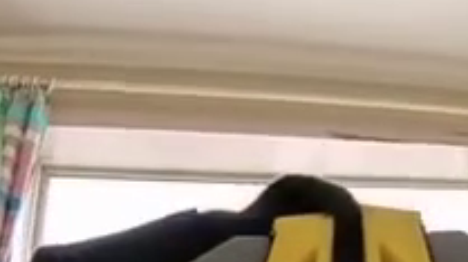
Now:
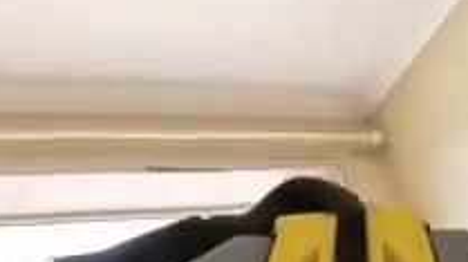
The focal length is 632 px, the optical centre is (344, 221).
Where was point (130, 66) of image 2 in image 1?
[320, 30]
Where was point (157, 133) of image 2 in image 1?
[344, 99]
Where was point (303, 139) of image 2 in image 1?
out of view
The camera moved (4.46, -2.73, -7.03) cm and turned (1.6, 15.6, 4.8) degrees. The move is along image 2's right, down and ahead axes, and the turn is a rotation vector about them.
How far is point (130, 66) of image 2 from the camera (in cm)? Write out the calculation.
Same point in image 1: (320, 30)
Lens distortion: too large to triangulate
Estimated depth ≈ 221.1 cm
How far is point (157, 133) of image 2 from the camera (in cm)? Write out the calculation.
Same point in image 1: (344, 99)
Lens distortion: too large to triangulate
Estimated depth ≈ 227.2 cm
